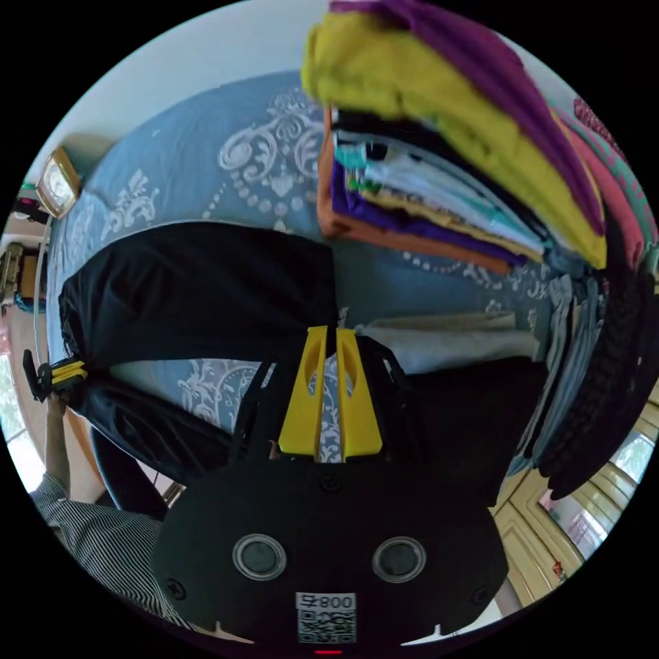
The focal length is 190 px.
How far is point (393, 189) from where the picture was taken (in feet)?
0.479

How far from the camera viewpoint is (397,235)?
215 millimetres

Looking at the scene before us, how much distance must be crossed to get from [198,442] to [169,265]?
0.318 m

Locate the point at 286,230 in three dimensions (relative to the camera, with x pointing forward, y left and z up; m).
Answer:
(0.247, 0.065, 0.148)

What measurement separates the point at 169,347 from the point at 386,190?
37.8 centimetres

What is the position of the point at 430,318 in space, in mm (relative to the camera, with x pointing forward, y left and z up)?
(261, -143, 24)

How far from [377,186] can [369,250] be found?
110 mm

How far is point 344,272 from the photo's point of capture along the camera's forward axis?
0.254 m

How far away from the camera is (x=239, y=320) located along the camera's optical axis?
0.252 m

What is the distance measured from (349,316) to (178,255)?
293 millimetres

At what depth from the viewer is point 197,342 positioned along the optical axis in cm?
25.6

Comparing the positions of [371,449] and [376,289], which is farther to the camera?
[376,289]

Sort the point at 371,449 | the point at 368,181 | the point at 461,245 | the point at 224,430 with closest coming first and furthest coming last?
the point at 371,449, the point at 368,181, the point at 461,245, the point at 224,430

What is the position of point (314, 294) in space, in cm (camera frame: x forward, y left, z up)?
(24.1, 2.3, 5.2)

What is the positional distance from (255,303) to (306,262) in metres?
0.086

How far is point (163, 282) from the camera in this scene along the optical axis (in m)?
0.248

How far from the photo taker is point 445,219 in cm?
17.9

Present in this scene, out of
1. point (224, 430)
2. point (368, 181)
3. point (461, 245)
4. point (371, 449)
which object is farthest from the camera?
point (224, 430)

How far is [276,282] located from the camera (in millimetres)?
241

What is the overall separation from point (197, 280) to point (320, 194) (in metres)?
0.216

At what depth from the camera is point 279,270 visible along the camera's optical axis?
23.7 cm

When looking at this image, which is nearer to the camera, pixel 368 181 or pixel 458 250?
pixel 368 181

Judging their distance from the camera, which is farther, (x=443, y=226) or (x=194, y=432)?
(x=194, y=432)
